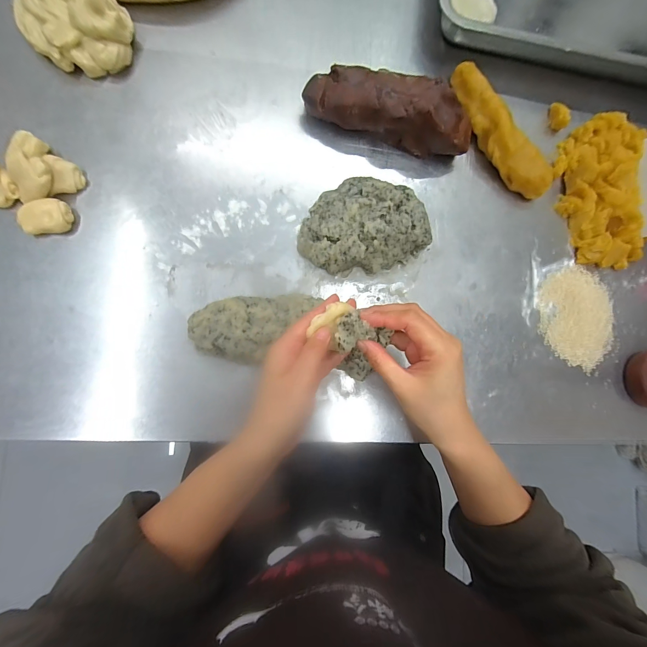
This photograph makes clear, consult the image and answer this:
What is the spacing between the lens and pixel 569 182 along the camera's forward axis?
390mm

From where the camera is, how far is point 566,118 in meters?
0.396

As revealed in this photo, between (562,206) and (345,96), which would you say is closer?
(345,96)

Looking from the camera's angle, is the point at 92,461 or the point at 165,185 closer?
the point at 165,185

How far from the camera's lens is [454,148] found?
360mm

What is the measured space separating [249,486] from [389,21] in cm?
55.6

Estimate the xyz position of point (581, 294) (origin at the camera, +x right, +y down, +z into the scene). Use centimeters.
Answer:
(32.5, -3.7, 38.4)

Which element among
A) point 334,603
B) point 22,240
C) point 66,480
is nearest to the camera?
point 334,603

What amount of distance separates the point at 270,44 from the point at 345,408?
447 mm

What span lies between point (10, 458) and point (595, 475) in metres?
2.197

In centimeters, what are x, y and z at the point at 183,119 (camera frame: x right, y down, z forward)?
(-16.0, -23.3, 34.9)

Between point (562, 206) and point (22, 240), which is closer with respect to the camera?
point (22, 240)

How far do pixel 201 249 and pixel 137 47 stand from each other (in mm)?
253

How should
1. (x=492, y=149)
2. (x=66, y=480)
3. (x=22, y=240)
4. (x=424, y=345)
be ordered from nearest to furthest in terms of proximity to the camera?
(x=424, y=345)
(x=22, y=240)
(x=492, y=149)
(x=66, y=480)

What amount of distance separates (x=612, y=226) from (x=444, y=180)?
213 millimetres

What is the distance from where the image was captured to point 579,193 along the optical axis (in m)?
0.383

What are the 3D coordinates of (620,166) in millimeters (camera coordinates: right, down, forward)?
(355, -188, 364)

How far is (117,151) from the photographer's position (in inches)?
13.44

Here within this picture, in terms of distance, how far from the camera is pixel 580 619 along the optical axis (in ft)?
0.725

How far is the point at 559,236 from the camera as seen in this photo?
394 mm

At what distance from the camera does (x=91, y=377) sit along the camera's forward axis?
313 mm

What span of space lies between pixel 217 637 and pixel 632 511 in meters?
1.773

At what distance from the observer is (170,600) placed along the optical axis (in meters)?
0.209
